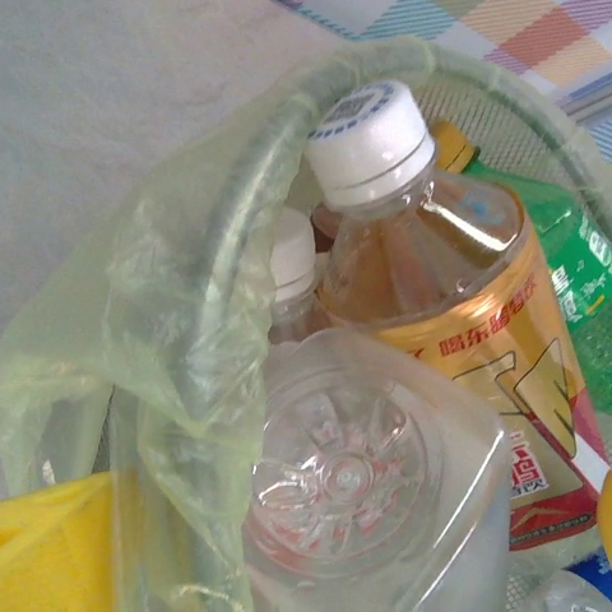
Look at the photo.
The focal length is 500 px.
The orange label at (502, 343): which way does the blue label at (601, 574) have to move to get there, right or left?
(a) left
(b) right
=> a
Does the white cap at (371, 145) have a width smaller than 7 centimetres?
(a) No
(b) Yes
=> b
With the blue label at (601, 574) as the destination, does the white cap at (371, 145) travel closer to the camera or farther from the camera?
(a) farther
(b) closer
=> a
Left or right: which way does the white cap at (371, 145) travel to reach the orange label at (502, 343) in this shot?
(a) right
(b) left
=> a
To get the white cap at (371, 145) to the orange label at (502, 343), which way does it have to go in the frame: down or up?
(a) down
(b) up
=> a
